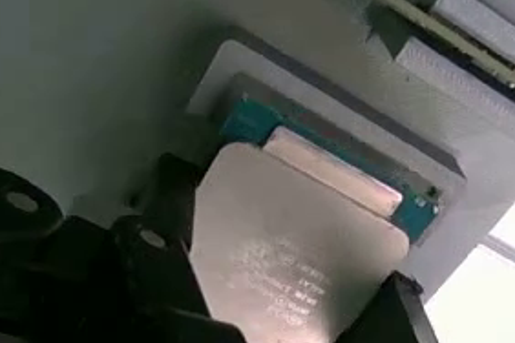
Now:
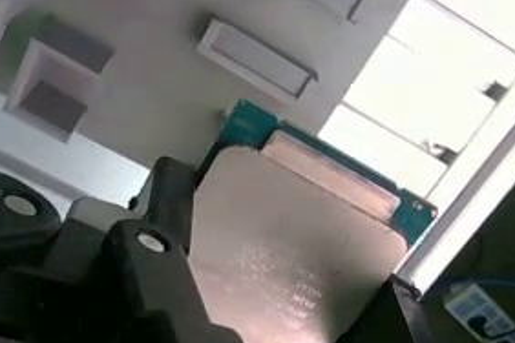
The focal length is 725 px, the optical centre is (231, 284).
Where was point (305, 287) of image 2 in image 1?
moved
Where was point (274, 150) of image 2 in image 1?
moved
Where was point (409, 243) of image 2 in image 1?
moved
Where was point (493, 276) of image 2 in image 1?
out of view
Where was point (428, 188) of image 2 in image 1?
out of view
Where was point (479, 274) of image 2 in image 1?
hidden
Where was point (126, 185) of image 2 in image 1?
out of view
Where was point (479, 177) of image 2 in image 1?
out of view
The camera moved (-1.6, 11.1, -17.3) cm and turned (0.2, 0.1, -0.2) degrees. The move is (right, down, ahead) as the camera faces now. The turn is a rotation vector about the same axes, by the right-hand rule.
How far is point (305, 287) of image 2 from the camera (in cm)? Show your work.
Match in image 1: it moved, so can't triangulate
Depth ~ 14.7 cm
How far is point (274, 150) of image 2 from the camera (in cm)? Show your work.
Match in image 1: it moved, so can't triangulate
Depth ~ 13.3 cm
